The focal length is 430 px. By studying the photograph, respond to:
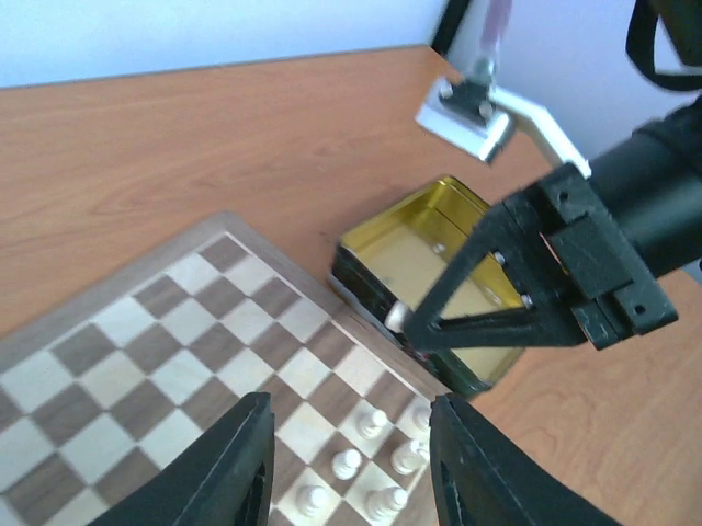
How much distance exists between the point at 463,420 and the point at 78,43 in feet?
1.896

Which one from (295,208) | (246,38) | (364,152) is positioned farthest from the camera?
(246,38)

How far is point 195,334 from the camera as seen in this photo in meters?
0.309

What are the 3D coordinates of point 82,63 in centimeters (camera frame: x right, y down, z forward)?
(-30.5, -23.2, 48.9)

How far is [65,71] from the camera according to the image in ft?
1.594

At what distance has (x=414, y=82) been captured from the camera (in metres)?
0.660

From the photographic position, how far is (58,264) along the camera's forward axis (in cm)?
34.1

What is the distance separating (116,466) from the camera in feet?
0.817

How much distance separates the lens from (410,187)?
50.6cm

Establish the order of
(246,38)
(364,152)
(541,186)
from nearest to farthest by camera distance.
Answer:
1. (541,186)
2. (364,152)
3. (246,38)

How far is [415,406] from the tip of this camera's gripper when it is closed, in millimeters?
238

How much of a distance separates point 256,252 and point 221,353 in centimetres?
9.6

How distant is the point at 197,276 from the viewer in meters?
0.339

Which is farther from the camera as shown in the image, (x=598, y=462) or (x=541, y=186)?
(x=598, y=462)

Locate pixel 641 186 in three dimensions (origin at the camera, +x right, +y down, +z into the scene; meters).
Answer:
(0.110, -0.029, 0.158)

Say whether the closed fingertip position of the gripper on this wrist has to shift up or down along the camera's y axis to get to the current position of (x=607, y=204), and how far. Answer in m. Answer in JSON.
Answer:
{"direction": "up", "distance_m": 0.058}

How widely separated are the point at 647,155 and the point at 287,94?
47.9 cm

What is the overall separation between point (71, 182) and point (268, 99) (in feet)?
0.832

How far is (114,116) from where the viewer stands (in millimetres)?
458

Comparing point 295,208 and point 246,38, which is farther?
point 246,38

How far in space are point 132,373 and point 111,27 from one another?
16.17 inches

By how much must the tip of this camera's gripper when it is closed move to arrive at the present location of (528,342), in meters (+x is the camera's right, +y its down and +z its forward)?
(0.076, -0.001, 0.088)

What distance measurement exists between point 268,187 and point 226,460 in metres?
0.406

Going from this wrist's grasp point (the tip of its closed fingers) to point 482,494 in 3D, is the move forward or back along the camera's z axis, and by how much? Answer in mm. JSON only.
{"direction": "back", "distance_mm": 34}

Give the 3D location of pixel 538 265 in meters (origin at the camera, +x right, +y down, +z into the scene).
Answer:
(0.077, 0.001, 0.173)

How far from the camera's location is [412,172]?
52.5cm

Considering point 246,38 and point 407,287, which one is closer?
point 407,287
